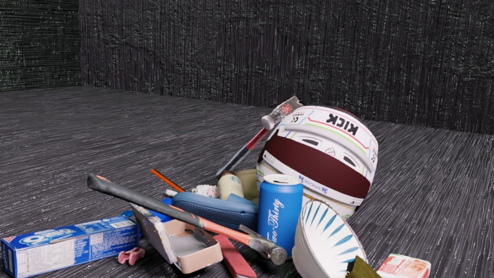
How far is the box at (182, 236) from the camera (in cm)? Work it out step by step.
Edge pixels: (133, 215), (222, 252)
Physical span: about 16.6 cm
Span in pixels = sqrt((222 - 133)^2 + (252 - 215)^2) = 96 px
Focal length: about 600 px
Depth = focal length * physical span / span in pixels = 600 * 16.6 / 96 = 103.8 cm
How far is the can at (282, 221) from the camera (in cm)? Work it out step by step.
Edge pixels: (293, 176), (287, 258)
Physical span: about 15.2 cm
Span in pixels = sqrt((293 - 287)^2 + (258 - 176)^2) = 82 px
Depth = focal length * physical span / span in pixels = 600 * 15.2 / 82 = 111.2 cm
